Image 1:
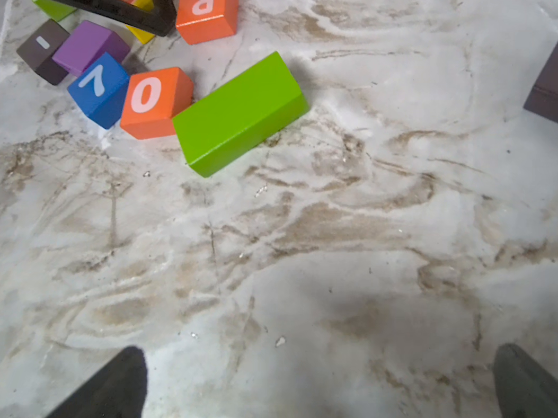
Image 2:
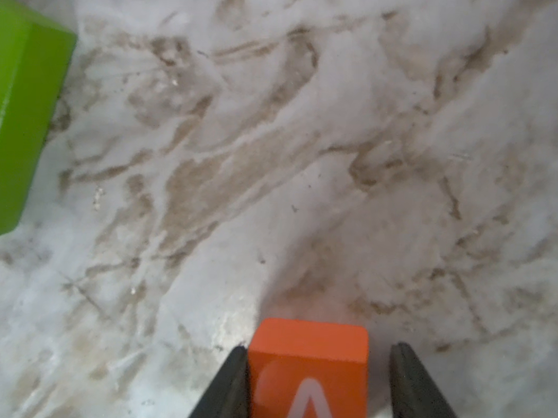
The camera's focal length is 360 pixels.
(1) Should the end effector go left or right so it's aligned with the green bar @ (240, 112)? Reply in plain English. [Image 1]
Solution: Looks like left.
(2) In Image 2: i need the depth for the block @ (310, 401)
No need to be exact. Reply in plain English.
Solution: Roughly 8cm from the viewpoint.
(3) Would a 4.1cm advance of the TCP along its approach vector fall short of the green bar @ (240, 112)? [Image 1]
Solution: yes
